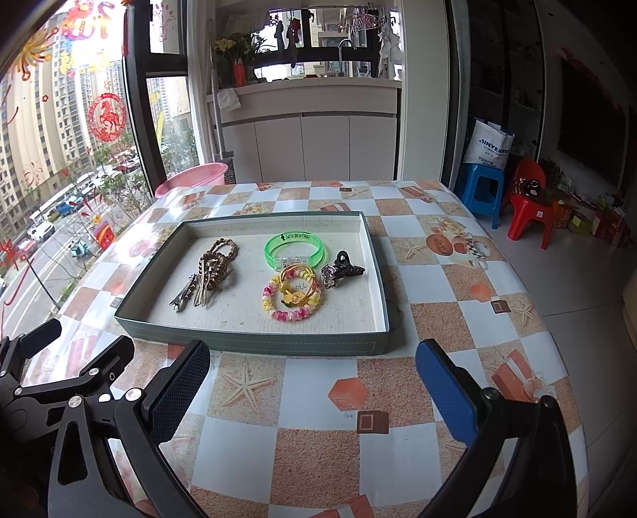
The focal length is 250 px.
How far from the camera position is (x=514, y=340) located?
0.628 feet

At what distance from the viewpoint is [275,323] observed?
24.0 cm

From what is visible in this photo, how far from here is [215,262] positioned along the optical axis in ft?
0.967

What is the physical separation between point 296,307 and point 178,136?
1549 millimetres

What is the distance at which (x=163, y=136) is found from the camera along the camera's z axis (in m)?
1.049

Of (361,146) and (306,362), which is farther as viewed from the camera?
(361,146)

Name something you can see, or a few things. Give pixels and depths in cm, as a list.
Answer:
- table (458, 287): 26.3 cm
- shallow green tray (255, 343): 20.2 cm

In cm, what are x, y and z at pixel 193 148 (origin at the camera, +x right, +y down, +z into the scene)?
(-81.3, -85.0, 138.1)

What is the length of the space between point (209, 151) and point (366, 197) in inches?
54.03

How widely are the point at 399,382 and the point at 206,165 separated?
1346mm

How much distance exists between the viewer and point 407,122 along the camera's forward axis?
42.84 inches

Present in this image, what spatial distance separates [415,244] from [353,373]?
8.61 inches

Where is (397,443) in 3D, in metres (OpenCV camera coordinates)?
(0.066, 0.131, 0.146)

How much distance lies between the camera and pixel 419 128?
3.597 feet

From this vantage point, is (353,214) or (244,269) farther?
(353,214)

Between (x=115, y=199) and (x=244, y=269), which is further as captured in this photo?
(x=115, y=199)

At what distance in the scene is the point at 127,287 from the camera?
29.0 centimetres

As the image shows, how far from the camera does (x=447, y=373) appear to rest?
7.5 cm
